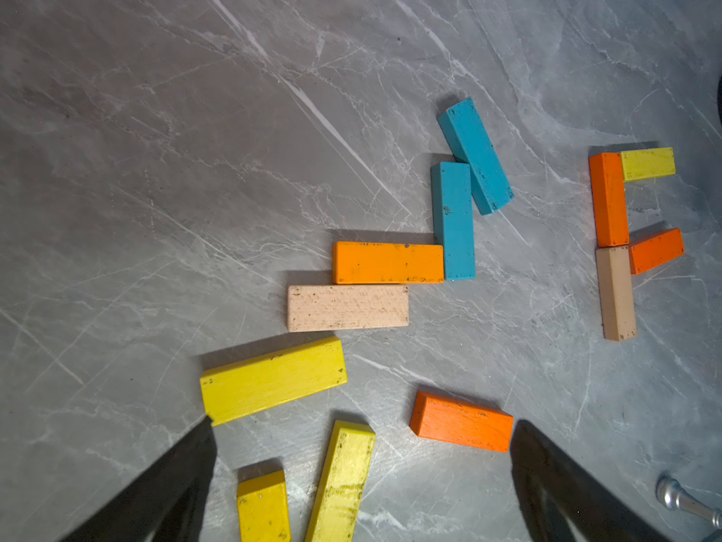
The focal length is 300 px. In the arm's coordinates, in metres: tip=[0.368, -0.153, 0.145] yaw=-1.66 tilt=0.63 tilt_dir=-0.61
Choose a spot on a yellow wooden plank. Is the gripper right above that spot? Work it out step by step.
Yellow wooden plank: at (262, 497)
Where the gripper would land: (309, 361)
Gap right in the image ~ -0.027 m
Gap up in the image ~ -0.077 m
Image right, in the arm's axes = (cos(yaw), sin(yaw)) = (cos(-1.66), sin(-1.66)) = (-0.089, -0.996)
Image up, in the arm's axes = (-sin(yaw), cos(yaw)) = (0.996, -0.089)
Move = gap right * image right + gap up * image up = -0.027 * (-0.089, -0.996) + (-0.077) * (0.996, -0.089) = (-0.074, 0.034) m
New position = tip + move = (0.368, -0.153) + (-0.074, 0.034) = (0.294, -0.119) m
Distance to move = sqrt((-0.074)**2 + 0.034**2) = 0.081 m
Lined up (within 0.02 m)? 0.081 >= 0.02, so no
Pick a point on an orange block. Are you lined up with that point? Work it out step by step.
Orange block: at (449, 420)
Where the gripper would land: (309, 361)
Gap right in the image ~ 0.109 m
Gap up in the image ~ -0.051 m
Image right, in the arm's axes = (cos(yaw), sin(yaw)) = (cos(-1.66), sin(-1.66)) = (-0.089, -0.996)
Image up, in the arm's axes = (-sin(yaw), cos(yaw)) = (0.996, -0.089)
Move = gap right * image right + gap up * image up = 0.109 * (-0.089, -0.996) + (-0.051) * (0.996, -0.089) = (-0.060, -0.104) m
New position = tip + move = (0.368, -0.153) + (-0.060, -0.104) = (0.308, -0.257) m
Distance to move = sqrt((-0.060)**2 + (-0.104)**2) = 0.120 m
Lined up (within 0.02 m)? 0.120 >= 0.02, so no
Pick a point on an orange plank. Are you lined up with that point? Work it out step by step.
Orange plank: at (653, 251)
Where the gripper would land: (309, 361)
Gap right in the image ~ 0.365 m
Gap up in the image ~ 0.080 m
Image right, in the arm's axes = (cos(yaw), sin(yaw)) = (cos(-1.66), sin(-1.66)) = (-0.089, -0.996)
Image up, in the arm's axes = (-sin(yaw), cos(yaw)) = (0.996, -0.089)
Move = gap right * image right + gap up * image up = 0.365 * (-0.089, -0.996) + 0.080 * (0.996, -0.089) = (0.047, -0.371) m
New position = tip + move = (0.368, -0.153) + (0.047, -0.371) = (0.415, -0.524) m
Distance to move = sqrt(0.047**2 + (-0.371)**2) = 0.374 m
Lined up (within 0.02 m)? 0.374 >= 0.02, so no
